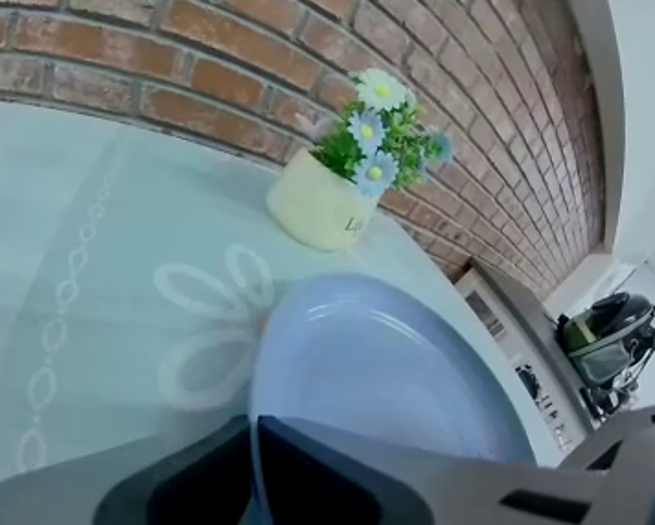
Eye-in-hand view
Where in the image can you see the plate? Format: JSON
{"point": [394, 378]}
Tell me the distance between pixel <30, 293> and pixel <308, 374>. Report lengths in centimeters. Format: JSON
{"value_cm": 15.4}
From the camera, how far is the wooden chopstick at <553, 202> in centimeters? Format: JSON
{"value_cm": null}
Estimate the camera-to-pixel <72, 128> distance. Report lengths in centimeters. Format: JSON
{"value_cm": 21.6}
